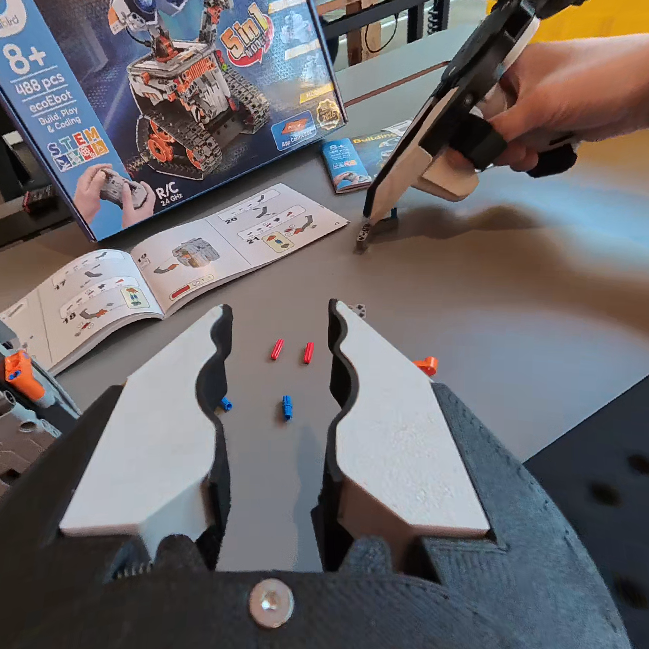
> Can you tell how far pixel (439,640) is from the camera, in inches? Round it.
2 in
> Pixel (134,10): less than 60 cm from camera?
yes
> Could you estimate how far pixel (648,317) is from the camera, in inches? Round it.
9 in
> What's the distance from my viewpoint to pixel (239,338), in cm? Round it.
27 cm
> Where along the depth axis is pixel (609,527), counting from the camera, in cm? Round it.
15 cm
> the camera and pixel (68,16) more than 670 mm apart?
no
